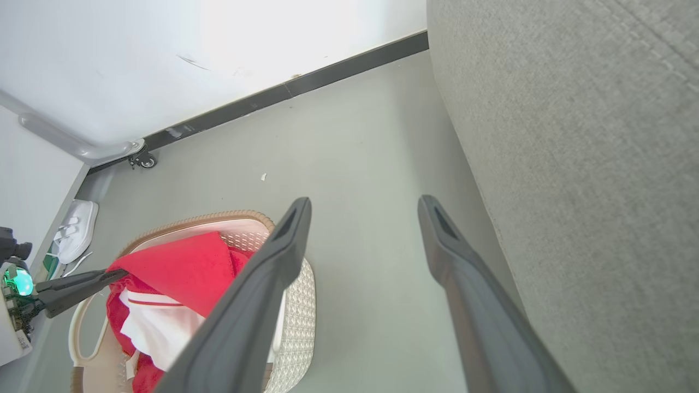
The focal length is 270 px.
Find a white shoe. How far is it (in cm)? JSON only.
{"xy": [73, 229], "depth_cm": 64.3}
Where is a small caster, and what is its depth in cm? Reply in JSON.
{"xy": [144, 162], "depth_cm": 71.0}
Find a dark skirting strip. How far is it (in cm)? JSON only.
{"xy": [306, 85], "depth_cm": 65.3}
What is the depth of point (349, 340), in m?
0.371
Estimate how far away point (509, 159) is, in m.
0.180
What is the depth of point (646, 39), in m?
0.089
